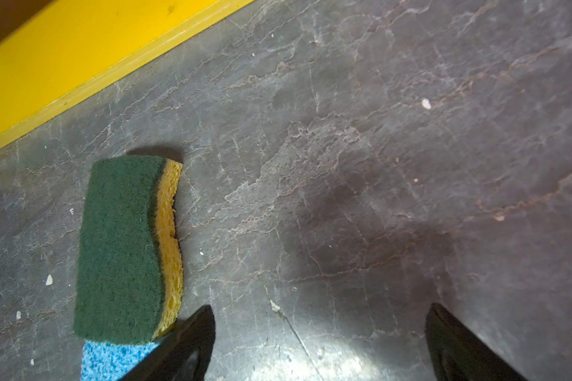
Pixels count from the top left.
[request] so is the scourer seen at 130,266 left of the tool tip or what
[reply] yes
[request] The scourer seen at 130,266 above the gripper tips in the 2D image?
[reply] Yes.
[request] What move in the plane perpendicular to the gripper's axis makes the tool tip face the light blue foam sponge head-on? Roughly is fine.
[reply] Lining up the fingers on the light blue foam sponge means moving them 13cm left and 7cm down.
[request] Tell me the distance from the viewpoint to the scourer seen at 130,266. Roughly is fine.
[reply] The camera's distance to the scourer seen at 130,266 comes out to 14cm.
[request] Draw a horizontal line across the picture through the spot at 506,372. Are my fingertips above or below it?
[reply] In the picture, the fingertips are above the spot at 506,372.
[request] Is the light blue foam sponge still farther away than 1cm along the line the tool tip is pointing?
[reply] yes
